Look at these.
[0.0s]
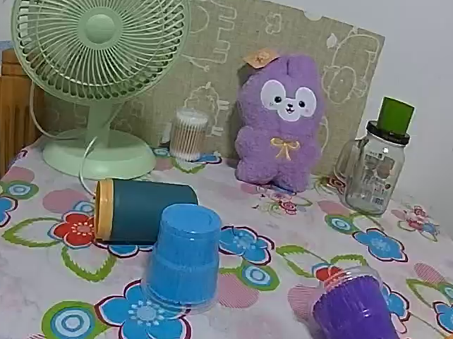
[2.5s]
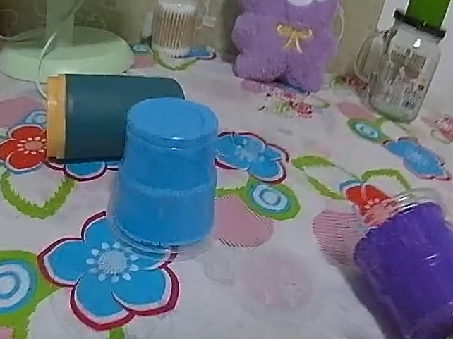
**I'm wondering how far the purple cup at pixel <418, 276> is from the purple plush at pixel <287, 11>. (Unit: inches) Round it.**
15 inches

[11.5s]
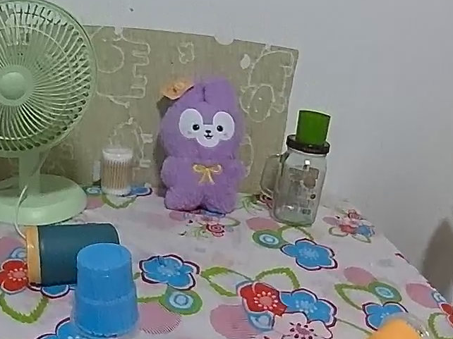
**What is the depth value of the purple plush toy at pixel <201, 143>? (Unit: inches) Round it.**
27 inches

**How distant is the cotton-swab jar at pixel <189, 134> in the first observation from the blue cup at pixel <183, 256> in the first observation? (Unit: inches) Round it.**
15 inches

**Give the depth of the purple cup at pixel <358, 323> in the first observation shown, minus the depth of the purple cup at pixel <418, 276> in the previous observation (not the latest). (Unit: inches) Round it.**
5 inches

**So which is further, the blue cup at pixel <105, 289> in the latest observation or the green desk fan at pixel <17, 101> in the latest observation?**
the green desk fan

